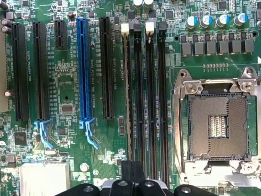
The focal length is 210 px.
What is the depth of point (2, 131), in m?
0.202
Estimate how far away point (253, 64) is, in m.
0.181
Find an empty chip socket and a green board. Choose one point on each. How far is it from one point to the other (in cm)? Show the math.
Empty chip socket: pixel (220, 120), depth ≈ 18.4 cm
Green board: pixel (66, 80), depth ≈ 19.6 cm
Difference in the image plane ≈ 14.2 cm
Depth difference = 19.6 − 18.4 = 1.2 cm
Distance = √(difference in the image plane² + depth difference²) = √(14.2² + 1.2²) = 14.3 cm
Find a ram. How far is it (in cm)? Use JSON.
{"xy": [129, 101], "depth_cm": 18.9}
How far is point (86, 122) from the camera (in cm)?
17.9
